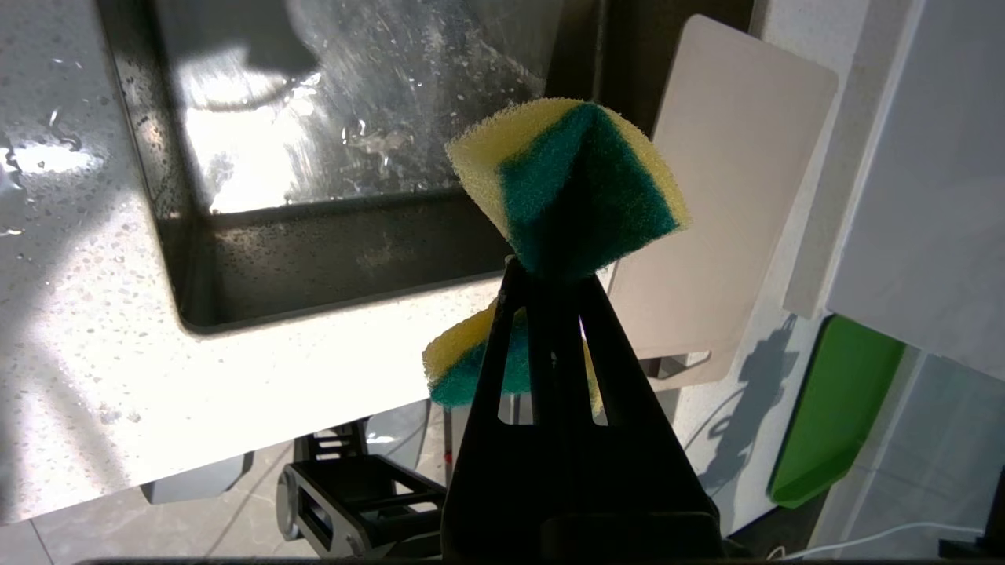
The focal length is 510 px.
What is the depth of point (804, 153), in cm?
54.7
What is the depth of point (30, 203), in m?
0.259
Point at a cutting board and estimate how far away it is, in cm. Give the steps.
Pixel: (748, 95)
Endpoints: (652, 357), (765, 43)
Apparent span = √((765 - 652)² + (357 - 43)²) = 334 px
Actual span ≈ 32.8 cm
Distance = focal length · actual span / apparent span = 510 · 32.8 / 334 = 50.1 cm
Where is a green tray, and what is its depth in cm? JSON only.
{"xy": [856, 355], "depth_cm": 84.4}
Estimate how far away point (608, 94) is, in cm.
66.5
